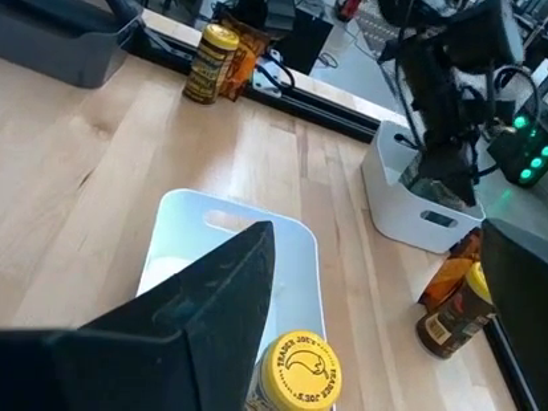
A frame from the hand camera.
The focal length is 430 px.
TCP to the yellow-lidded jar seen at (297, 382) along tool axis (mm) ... 89
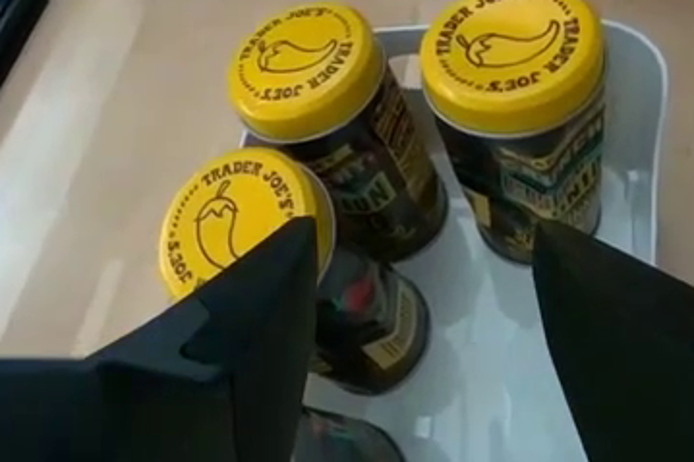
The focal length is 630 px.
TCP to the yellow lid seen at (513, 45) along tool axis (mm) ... 68
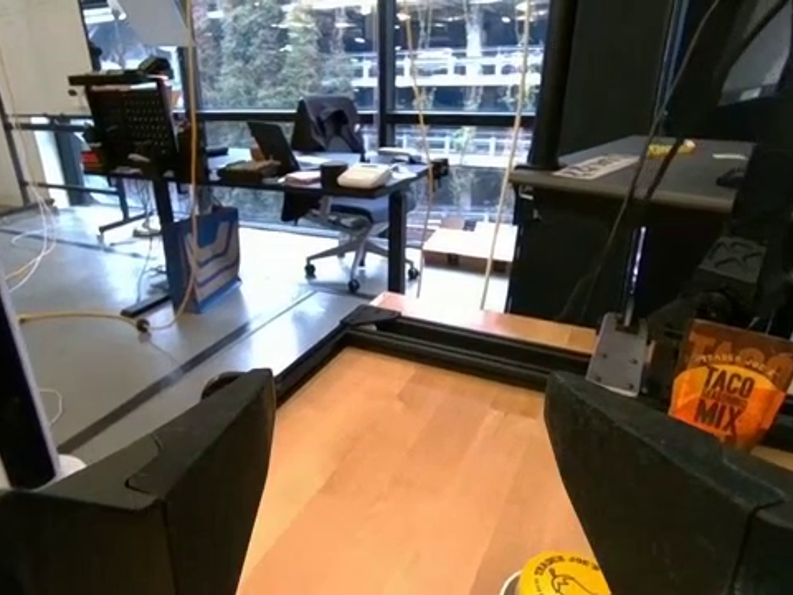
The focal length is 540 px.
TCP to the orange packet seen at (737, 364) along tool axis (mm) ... 293
